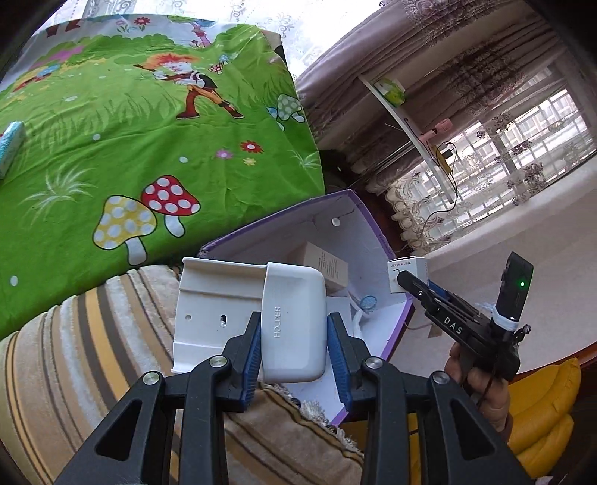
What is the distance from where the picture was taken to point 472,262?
3.478ft

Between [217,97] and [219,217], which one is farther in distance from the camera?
[217,97]

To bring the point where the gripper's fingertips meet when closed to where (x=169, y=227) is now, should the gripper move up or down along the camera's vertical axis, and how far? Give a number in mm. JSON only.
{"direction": "up", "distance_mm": 63}

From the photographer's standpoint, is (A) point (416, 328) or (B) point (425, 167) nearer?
(A) point (416, 328)

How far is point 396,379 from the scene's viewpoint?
0.064m

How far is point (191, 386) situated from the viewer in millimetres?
61

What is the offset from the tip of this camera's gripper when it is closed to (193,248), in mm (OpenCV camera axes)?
(-98, -44, 77)

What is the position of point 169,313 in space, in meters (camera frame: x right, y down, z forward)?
(-0.082, 0.037, 0.134)

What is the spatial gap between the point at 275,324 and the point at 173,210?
6.45 inches

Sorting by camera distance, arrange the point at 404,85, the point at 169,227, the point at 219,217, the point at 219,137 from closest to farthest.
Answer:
the point at 169,227
the point at 219,217
the point at 219,137
the point at 404,85

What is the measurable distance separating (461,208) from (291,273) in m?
1.658

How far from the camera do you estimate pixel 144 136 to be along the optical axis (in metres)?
0.200

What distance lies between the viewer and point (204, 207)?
0.221 meters

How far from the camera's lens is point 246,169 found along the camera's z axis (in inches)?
10.74

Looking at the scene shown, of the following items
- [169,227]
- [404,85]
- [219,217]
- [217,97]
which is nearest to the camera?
[169,227]

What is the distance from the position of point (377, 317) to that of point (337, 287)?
0.389ft

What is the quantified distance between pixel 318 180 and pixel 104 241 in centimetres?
31.1

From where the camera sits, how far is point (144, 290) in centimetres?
13.6

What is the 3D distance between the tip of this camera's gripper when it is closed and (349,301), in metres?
0.289

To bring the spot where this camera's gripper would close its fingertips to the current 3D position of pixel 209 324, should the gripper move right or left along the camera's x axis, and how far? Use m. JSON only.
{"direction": "left", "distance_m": 0.047}

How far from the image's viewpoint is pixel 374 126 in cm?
136.1

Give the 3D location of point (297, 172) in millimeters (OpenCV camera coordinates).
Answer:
(4, -127, 325)

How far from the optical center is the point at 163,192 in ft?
0.653

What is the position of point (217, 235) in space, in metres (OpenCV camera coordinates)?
(-0.078, -0.023, 0.226)

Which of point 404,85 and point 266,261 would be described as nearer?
point 266,261

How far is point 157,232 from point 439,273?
4.976 ft

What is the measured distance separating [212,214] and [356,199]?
0.265m
